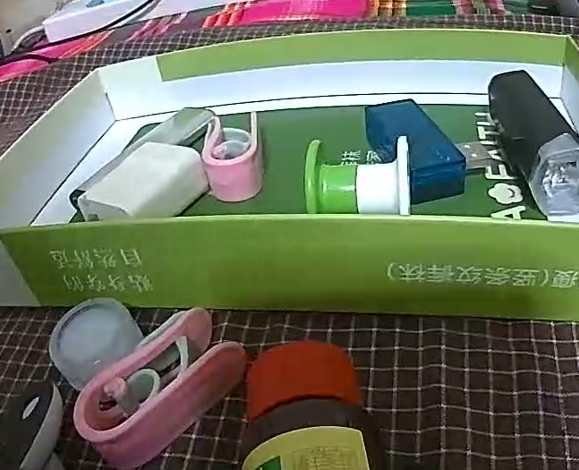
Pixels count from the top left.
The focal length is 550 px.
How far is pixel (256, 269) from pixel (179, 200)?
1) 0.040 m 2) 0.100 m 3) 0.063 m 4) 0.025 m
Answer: 3) 0.063 m
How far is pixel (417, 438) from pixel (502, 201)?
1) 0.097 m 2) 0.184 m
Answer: 1) 0.097 m
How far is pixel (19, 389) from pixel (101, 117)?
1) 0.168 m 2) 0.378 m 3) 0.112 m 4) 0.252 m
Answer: 1) 0.168 m
